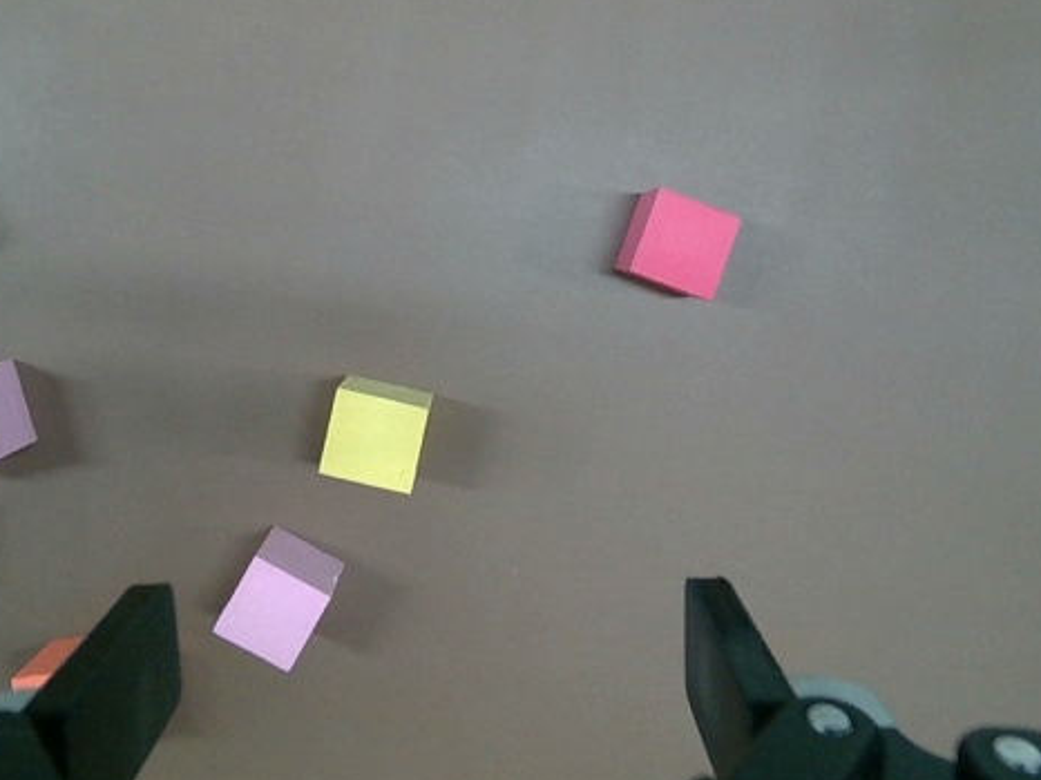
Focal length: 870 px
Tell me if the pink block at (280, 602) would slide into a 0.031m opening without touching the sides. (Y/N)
N.
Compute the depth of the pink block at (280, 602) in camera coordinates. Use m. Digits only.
0.574
